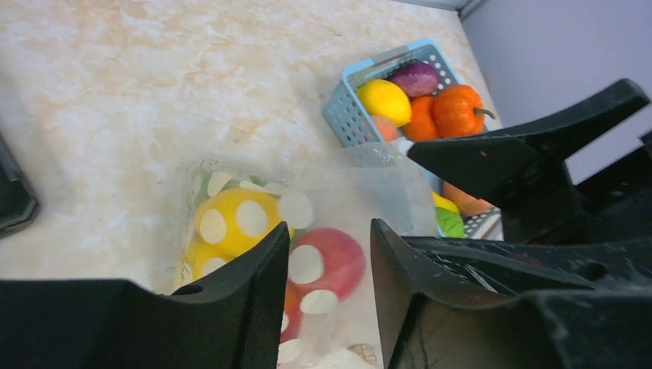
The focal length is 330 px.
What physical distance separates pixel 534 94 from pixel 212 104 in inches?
25.48

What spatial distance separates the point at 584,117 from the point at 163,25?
45.0cm

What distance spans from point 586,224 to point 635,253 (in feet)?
0.165

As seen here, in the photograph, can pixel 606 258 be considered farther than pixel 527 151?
No

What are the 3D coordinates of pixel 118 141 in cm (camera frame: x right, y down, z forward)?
(-22.7, -4.6, 35.1)

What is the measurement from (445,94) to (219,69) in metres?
0.313

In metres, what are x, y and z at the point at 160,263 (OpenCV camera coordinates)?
(-0.174, 0.080, 0.336)

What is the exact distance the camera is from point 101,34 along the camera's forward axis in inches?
14.77

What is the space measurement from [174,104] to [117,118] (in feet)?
0.204

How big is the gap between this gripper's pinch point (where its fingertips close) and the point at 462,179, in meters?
0.115

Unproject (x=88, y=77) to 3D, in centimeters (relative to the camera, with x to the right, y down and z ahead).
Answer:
(-26.3, -11.6, 35.6)

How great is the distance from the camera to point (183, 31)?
42.3cm

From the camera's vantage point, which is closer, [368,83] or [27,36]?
[27,36]

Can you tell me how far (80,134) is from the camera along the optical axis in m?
0.337

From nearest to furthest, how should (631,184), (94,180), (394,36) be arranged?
1. (631,184)
2. (94,180)
3. (394,36)

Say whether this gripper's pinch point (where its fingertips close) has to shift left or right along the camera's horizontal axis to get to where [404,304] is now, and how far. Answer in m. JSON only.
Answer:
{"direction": "right", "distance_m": 0.017}

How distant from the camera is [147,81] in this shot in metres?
0.383

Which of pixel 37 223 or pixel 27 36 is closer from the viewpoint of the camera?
pixel 37 223

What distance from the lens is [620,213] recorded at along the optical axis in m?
0.151

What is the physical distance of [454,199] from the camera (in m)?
0.512

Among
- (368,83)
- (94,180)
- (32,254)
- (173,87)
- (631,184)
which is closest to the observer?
(631,184)

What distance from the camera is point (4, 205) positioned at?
0.255 metres

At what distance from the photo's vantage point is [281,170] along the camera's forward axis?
428 millimetres

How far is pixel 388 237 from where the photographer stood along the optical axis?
120mm

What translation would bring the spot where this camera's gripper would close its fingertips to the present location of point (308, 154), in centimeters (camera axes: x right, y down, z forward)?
(-3.1, -6.1, 30.5)

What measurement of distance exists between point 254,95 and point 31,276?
0.298 m

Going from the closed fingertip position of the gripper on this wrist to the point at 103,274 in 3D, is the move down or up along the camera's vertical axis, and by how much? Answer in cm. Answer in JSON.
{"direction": "down", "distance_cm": 6.6}
